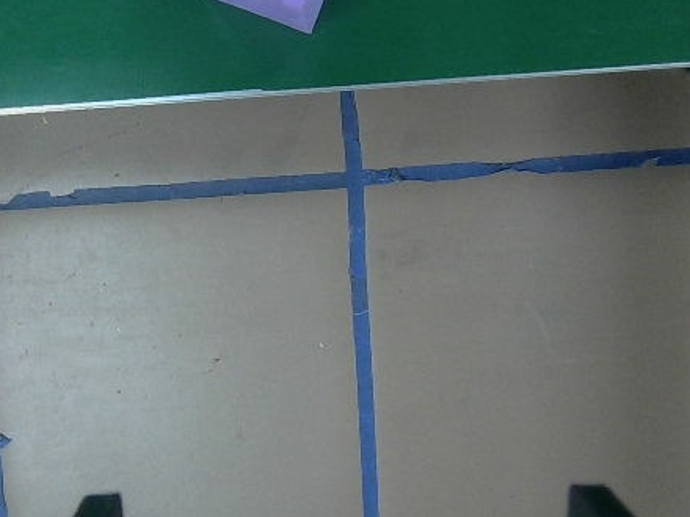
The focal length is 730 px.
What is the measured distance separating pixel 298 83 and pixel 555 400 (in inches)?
10.34

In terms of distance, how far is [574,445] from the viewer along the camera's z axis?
0.482 metres

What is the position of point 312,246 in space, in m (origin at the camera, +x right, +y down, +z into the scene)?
(-0.020, -0.007, 0.456)

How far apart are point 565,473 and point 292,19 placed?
0.335 meters

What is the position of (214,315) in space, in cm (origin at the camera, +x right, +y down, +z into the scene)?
(-8.4, 3.7, 46.0)

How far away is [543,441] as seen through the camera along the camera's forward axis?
18.91 inches

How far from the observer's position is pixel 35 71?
1.188 ft

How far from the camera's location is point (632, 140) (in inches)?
17.85

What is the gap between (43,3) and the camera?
0.358 metres

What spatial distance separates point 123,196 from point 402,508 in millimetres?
272

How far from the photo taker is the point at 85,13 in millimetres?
359

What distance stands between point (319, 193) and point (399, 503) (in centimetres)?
21.0

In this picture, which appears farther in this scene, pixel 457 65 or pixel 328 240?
pixel 328 240

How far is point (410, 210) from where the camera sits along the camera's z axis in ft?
1.491

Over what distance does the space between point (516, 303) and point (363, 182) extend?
123 millimetres

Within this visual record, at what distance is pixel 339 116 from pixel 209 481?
0.827 feet

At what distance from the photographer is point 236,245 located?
454 millimetres

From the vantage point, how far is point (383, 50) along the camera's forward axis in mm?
368

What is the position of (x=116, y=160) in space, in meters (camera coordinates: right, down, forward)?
(-0.142, -0.061, 0.443)

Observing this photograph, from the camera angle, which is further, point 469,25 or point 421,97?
point 421,97

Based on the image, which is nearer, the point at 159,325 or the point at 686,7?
the point at 686,7
